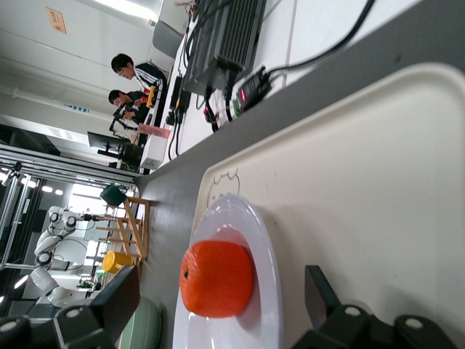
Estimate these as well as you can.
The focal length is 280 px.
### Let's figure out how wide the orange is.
Around 6.6 centimetres

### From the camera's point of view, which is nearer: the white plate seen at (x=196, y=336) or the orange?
The orange

